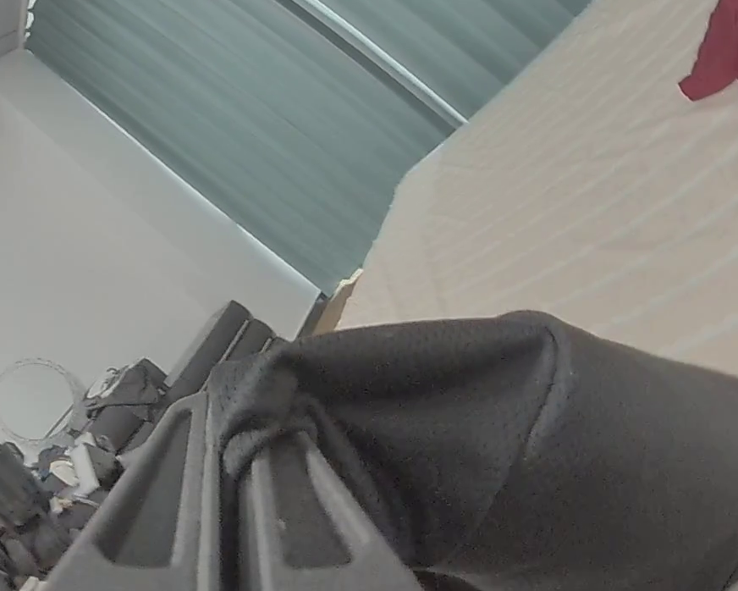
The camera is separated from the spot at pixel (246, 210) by 107.8in.
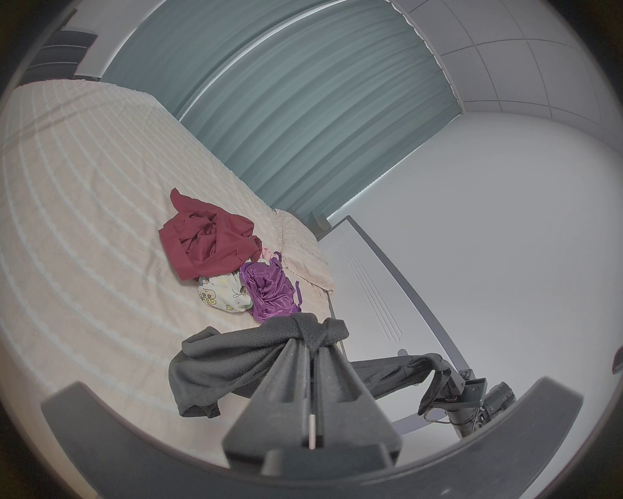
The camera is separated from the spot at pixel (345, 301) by 36.2in.
